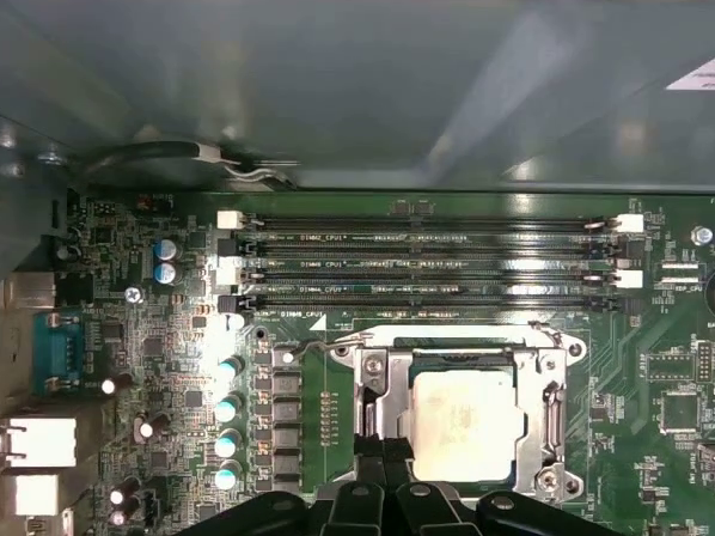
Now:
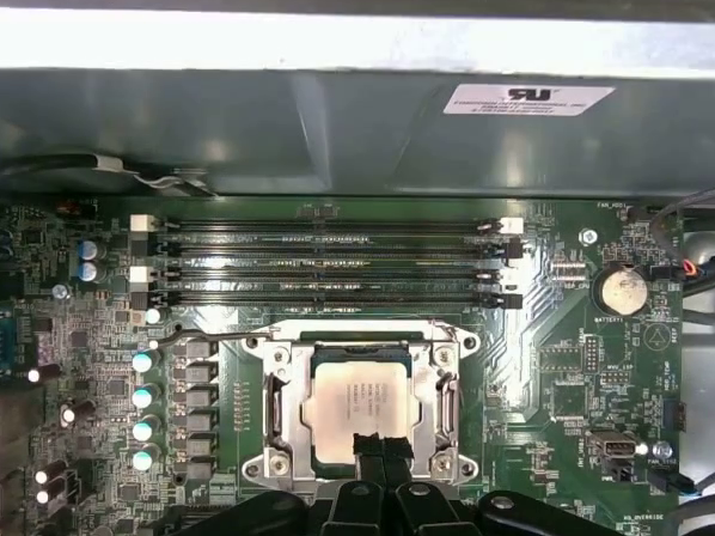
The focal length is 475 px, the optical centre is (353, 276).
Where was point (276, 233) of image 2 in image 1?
[368, 232]
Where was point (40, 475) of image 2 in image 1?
[115, 495]
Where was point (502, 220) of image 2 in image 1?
[618, 218]
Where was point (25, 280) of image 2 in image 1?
[94, 282]
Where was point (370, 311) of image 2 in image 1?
[468, 316]
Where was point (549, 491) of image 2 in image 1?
[658, 509]
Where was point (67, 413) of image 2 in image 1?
[145, 427]
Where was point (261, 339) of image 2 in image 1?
[352, 346]
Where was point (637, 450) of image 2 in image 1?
out of view
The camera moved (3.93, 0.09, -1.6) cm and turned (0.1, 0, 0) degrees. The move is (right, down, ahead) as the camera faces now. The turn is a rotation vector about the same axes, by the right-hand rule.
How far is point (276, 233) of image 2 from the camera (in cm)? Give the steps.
Match in image 1: (368, 232)
Lens distortion: small
Corrected for the turn = (368, 232) rotated by (-0.1, 0, 0) degrees = (368, 233)
Parallax in x = 368 - 276 = 92 px
Pixels from centre = 368 - 353 = 15 px
Depth = (focal length * move right - pixels from centre * move ahead) / parallax = (475 * 3.93 - 15 * (-1.6)) / 92 = (1866.75 - (-24)) / 92 = 1890.75 / 92 = 20.6 cm
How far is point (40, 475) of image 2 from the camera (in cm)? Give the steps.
Match in image 1: (115, 495)
Lens distortion: small
Corrected for the turn = (115, 495) rotated by (-0.1, 0, 0) degrees = (115, 496)
Parallax in x = 115 - 40 = 75 px
Pixels from centre = 115 - 353 = -238 px
Depth = (focal length * move right - pixels from centre * move ahead) / parallax = (475 * 3.93 - (-238) * (-1.6)) / 75 = (1866.75 - 380.8) / 75 = 1485.95 / 75 = 19.8 cm
